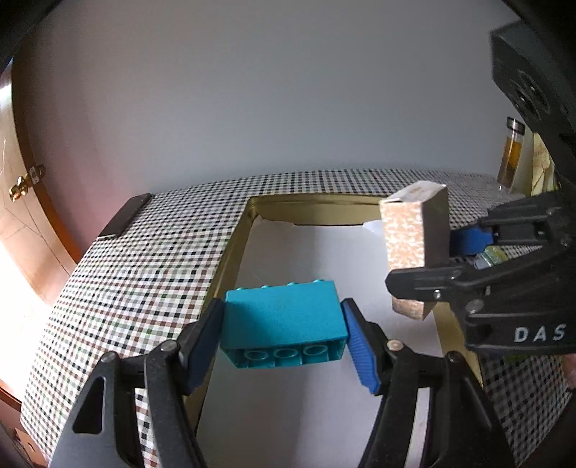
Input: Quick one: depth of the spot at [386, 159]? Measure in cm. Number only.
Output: 43.2
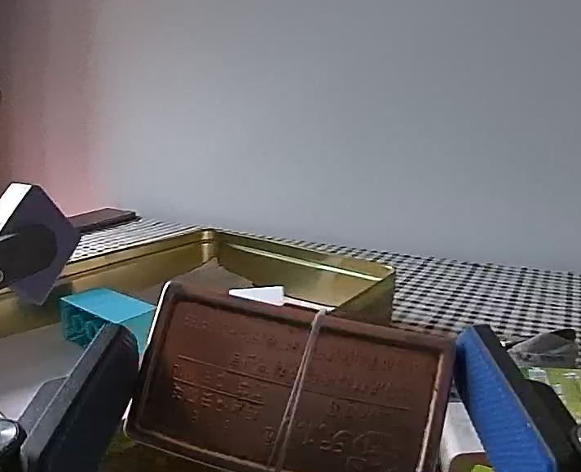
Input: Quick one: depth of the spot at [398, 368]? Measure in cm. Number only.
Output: 10.9
